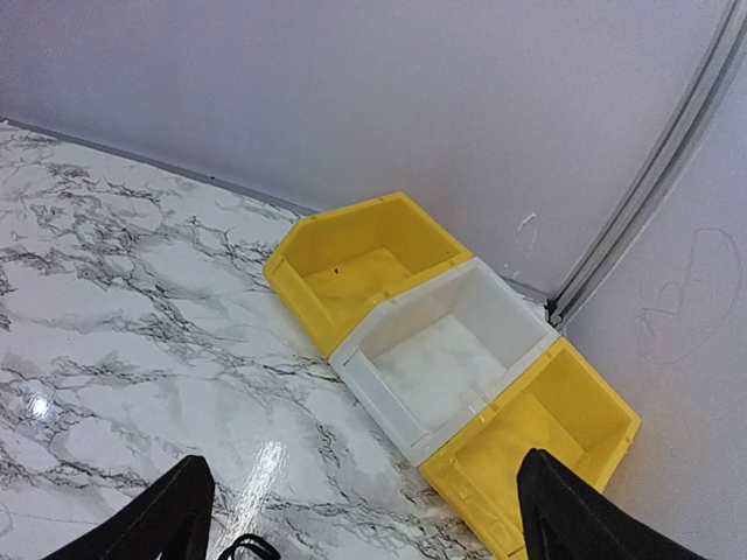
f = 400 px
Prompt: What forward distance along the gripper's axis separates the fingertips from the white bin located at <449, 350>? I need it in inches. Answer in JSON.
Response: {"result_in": 10.8}

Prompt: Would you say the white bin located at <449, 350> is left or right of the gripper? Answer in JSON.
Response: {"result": "right"}

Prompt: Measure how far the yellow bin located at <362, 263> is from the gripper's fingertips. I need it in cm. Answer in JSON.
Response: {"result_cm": 38.8}

